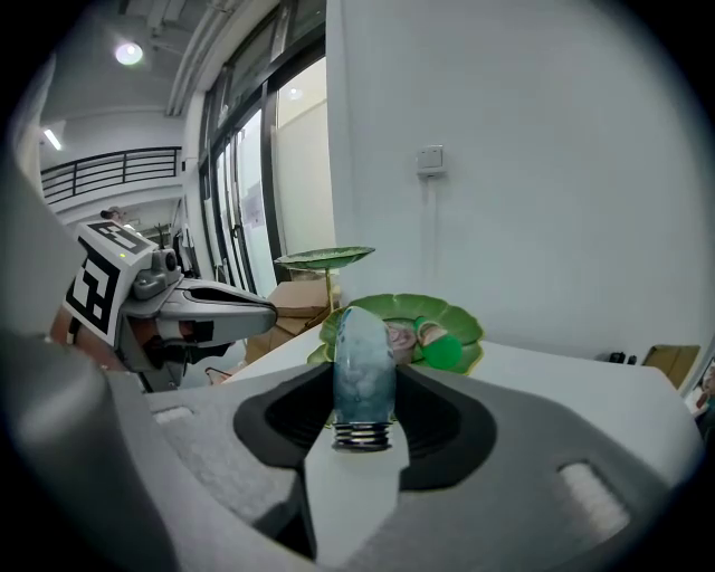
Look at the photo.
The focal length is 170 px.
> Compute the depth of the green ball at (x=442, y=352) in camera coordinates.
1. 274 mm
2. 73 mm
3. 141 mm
3. 141 mm
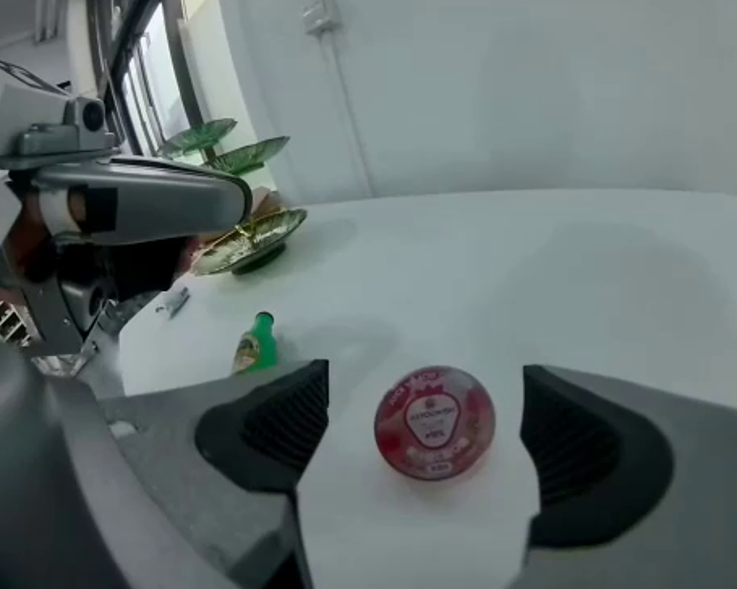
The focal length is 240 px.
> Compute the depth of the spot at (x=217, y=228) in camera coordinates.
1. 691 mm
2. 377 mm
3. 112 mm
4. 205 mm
3. 112 mm
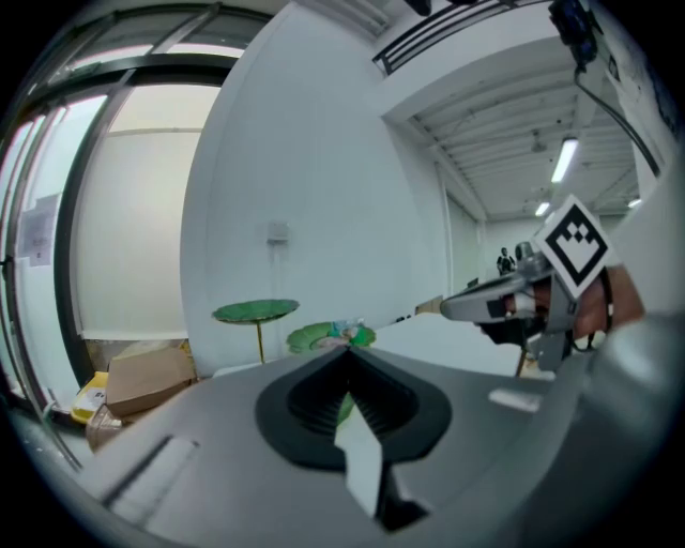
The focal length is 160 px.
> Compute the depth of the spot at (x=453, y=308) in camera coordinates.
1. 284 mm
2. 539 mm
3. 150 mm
3. 150 mm
